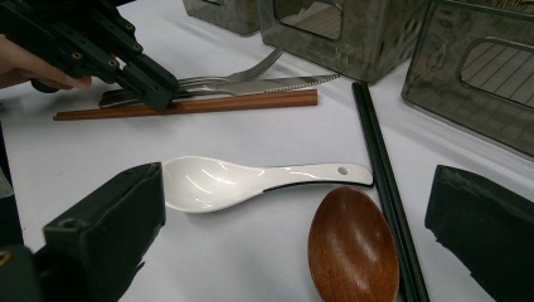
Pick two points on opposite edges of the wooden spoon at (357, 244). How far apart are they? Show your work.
Real span ≈ 4.0 cm
Edge pixels: (309, 244), (393, 244)
Span in the image = 393 - 309 = 84 px
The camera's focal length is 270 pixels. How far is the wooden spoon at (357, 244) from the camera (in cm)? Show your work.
Distance from the camera = focal length × real span / span in the image = 270 × 4.0 / 84 = 12.9 cm
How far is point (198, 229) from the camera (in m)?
0.163
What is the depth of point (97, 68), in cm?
20.4
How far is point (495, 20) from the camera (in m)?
0.145
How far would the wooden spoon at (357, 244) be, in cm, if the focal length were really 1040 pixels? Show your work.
Distance from the camera = focal length × real span / span in the image = 1040 × 4.0 / 84 = 49.5 cm
